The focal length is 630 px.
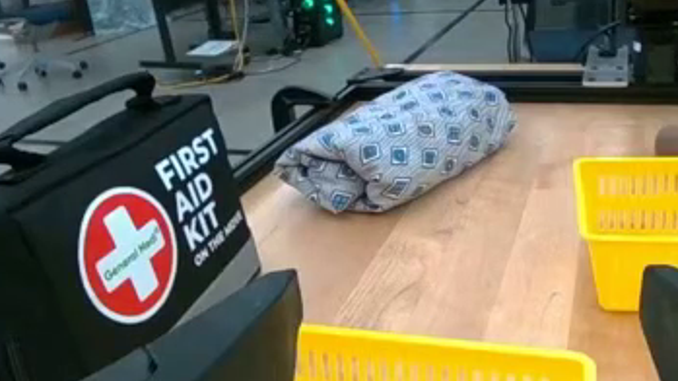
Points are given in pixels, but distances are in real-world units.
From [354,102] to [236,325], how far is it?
0.724 m

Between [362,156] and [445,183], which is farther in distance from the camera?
[445,183]

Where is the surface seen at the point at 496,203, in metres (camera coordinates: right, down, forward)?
(0.129, 0.010, 0.504)

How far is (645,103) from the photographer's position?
2.179 feet

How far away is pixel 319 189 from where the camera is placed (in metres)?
0.516

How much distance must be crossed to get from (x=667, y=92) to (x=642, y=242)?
0.412 meters

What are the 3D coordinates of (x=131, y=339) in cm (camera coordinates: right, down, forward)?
(-9.8, 7.1, 31.6)

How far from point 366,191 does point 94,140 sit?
0.224 m

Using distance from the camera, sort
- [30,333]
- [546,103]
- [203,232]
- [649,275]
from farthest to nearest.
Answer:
[546,103]
[203,232]
[30,333]
[649,275]

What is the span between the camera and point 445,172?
20.83 inches

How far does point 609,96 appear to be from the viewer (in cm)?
67.9

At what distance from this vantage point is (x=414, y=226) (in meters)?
0.488

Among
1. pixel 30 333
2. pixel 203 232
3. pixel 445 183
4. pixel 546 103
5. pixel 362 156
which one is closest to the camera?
pixel 30 333

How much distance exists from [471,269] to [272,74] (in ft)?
13.128

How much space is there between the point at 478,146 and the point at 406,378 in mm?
320

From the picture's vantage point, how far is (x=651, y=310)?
3.86 inches

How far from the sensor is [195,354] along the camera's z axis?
0.075 meters

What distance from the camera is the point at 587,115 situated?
2.161ft

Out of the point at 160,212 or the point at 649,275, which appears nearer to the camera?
the point at 649,275

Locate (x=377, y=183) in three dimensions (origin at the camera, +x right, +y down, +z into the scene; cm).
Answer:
(3.2, -0.6, 49.1)

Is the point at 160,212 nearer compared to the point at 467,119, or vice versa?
the point at 160,212

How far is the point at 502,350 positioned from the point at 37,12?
5.587 m

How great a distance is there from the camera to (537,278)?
0.399m
